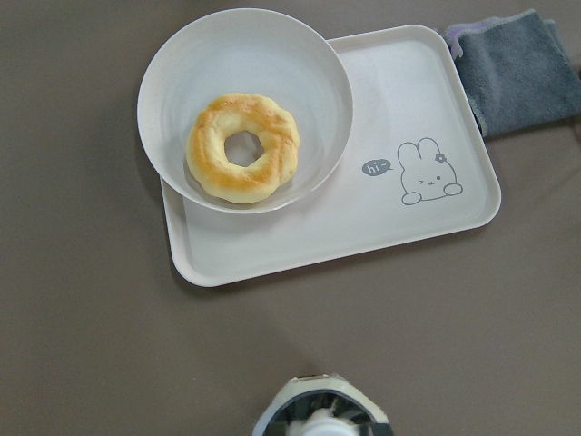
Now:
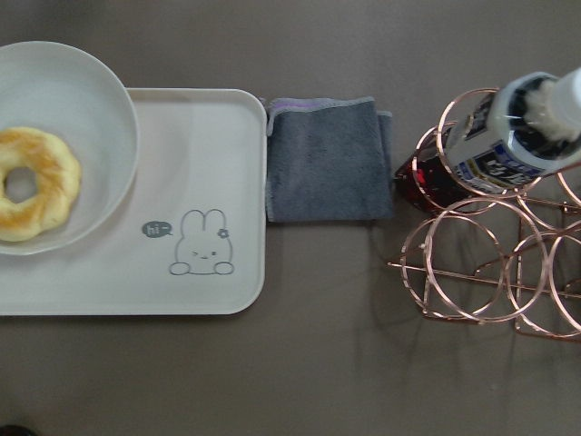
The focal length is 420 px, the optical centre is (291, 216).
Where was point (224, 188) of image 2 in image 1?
[426, 117]
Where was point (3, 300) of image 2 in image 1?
[251, 264]
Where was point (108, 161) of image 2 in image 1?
[313, 113]
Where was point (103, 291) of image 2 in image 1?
[346, 234]
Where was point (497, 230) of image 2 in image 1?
out of view
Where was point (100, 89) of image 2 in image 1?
[288, 48]
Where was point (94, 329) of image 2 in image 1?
[349, 272]
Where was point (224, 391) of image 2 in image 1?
[494, 302]
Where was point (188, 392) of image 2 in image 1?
[460, 312]
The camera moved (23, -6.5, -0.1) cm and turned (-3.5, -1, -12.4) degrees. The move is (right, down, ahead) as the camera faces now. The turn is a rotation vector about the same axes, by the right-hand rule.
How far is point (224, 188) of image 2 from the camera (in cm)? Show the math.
Match in image 1: (426, 117)
Lens distortion: small
Corrected for the turn = (426, 117) rotated by (3.5, 1, 12.4) degrees = (457, 122)
Shift in x = 457 − 224 = 233 px
Pixels from centre = 457 − 291 = 166 px
Depth = (focal length × move right − pixels from centre × move ahead) / shift = (420 × 23 − 166 × (-0.1)) / 233 = (9660 − (-16.6)) / 233 = 9676.6 / 233 = 41.5 cm
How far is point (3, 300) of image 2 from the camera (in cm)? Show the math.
Match in image 1: (251, 264)
Lens distortion: small
Corrected for the turn = (251, 264) rotated by (3.5, 1, 12.4) degrees = (252, 229)
Shift in x = 252 − 3 = 249 px
Pixels from centre = 252 − 291 = -39 px
Depth = (focal length × move right − pixels from centre × move ahead) / shift = (420 × 23 − (-39) × (-0.1)) / 249 = (9660 − 3.9) / 249 = 9656.1 / 249 = 38.8 cm
